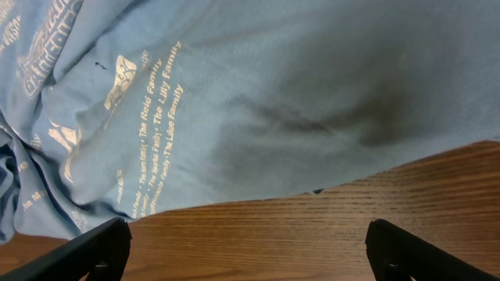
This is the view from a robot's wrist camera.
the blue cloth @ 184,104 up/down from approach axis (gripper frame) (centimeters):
up 2.8
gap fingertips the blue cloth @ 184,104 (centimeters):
8.7
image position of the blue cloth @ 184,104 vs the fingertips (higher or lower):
higher
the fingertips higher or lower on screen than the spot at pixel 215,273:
higher
